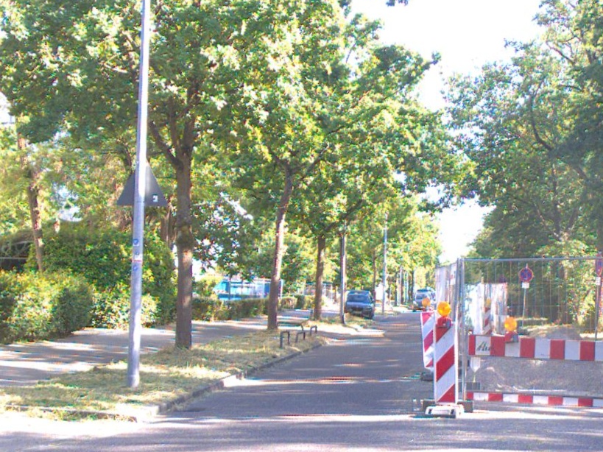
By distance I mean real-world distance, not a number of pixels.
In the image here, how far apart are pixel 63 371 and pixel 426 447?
11.6 m

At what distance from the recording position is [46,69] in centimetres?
2646

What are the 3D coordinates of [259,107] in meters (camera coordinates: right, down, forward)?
(-0.93, -2.53, 27.07)

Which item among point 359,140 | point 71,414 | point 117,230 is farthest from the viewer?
point 117,230

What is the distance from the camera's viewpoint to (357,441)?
1262 cm

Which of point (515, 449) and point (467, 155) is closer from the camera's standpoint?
point (515, 449)

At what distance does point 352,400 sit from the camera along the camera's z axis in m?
17.9

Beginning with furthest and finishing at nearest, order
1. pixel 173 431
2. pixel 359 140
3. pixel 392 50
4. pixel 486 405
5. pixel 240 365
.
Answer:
pixel 359 140 → pixel 392 50 → pixel 240 365 → pixel 486 405 → pixel 173 431

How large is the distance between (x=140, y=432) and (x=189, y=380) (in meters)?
5.70

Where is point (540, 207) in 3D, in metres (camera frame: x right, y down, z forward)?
(12.29, -0.95, 60.45)

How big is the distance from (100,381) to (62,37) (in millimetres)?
7730

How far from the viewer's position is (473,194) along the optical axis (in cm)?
5697

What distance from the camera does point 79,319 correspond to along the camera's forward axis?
3337cm

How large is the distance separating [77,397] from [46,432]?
9.50 feet

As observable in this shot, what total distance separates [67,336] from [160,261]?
10.9 meters

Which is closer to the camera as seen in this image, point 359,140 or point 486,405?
point 486,405

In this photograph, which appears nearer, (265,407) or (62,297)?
(265,407)

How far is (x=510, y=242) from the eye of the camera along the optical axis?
6790cm

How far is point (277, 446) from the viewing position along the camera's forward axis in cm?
1235

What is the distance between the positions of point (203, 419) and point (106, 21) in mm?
8542

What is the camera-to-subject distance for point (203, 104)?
2476 cm

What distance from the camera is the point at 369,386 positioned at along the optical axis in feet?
67.9

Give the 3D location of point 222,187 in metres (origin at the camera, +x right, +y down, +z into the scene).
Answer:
(-2.89, -1.35, 44.33)
